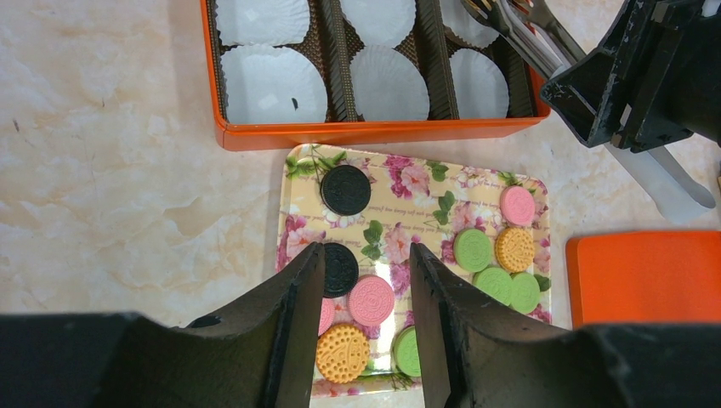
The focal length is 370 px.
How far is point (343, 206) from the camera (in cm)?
32.9
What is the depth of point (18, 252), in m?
0.25
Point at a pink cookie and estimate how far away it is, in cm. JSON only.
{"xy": [371, 299], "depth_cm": 33.0}
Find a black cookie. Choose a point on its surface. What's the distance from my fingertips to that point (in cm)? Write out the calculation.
Where the fingertips would meet: pixel (366, 251), depth ≈ 14.9 cm
Black cookie: pixel (342, 268), depth ≈ 31.7 cm
Forward = object depth - fingertip depth = 31.7 - 14.9 = 16.8 cm
Right of the fingertips ≈ -2.1 cm
Down from the fingertips ≈ 3.6 cm
Distance = √(forward² + right² + down²) = √(16.8² + (-2.1)² + 3.6²) = 17.3 cm
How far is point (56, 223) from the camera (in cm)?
26.4
